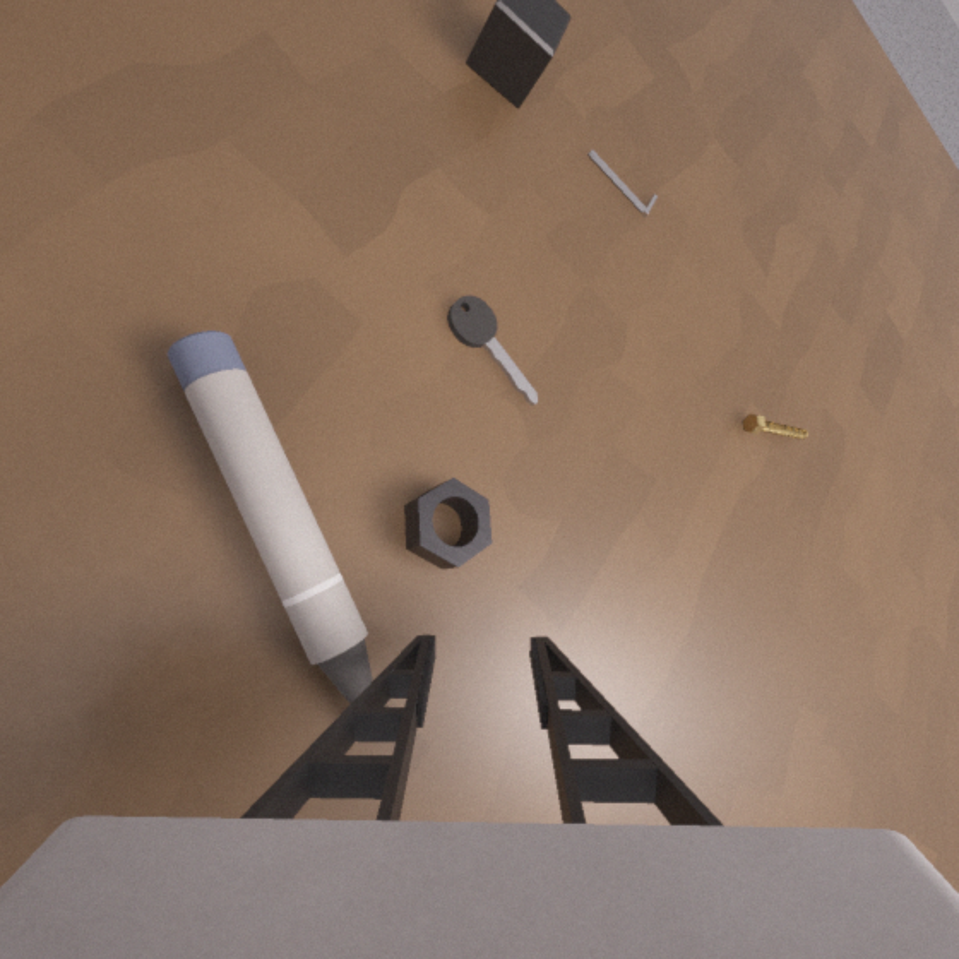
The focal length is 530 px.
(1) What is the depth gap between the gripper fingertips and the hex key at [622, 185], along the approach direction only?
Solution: 0.148m
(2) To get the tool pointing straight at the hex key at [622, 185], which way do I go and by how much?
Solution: right: 0.070m and up: 0.172m
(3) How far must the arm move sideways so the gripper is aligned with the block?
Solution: right: 0.014m
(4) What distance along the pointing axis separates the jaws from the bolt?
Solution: 0.127m
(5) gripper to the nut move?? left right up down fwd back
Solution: left: 0.005m, up: 0.027m and forward: 0.033m
